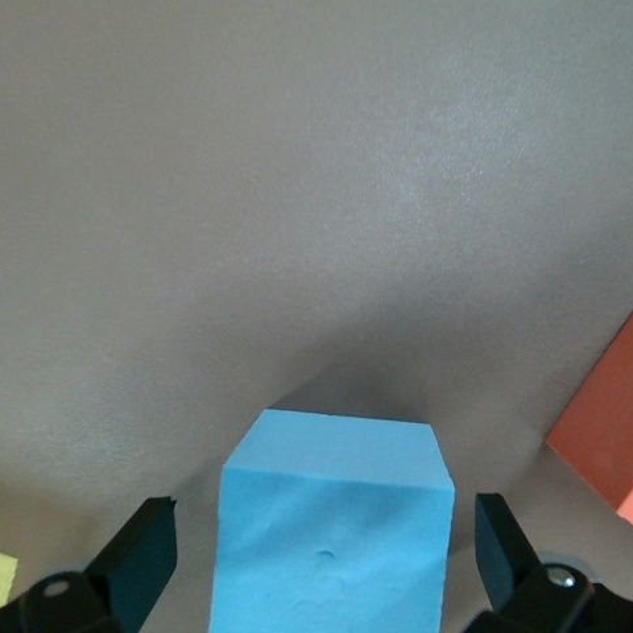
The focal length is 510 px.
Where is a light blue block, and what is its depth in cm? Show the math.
Position in the image: (336, 504)
Edges: (219, 519), (449, 536)
Apparent size = sqrt((449 - 219)^2 + (536 - 519)^2) = 231 px
Actual size ≈ 5.8 cm
Depth = focal length * actual size / apparent size = 510 * 5.8 / 231 = 12.8 cm
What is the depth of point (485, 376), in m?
0.184
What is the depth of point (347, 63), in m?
0.176
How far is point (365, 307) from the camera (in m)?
0.183
